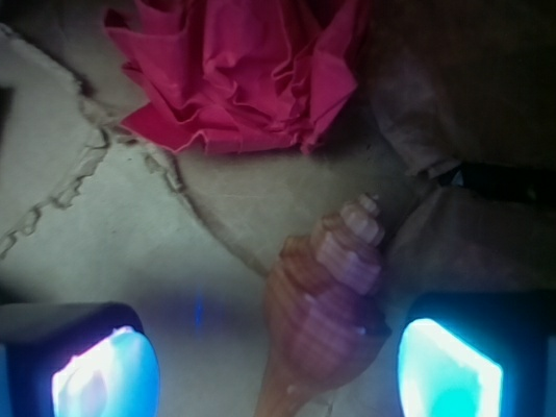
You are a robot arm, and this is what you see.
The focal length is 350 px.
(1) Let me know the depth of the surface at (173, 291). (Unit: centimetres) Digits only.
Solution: 9.8
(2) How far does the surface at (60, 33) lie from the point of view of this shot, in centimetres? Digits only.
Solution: 9.7
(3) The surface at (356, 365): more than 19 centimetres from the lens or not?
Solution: Nope
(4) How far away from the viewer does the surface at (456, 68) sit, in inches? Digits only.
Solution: 3.9
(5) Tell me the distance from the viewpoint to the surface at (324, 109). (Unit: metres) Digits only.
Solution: 0.070
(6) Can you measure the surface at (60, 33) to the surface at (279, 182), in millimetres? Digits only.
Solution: 81
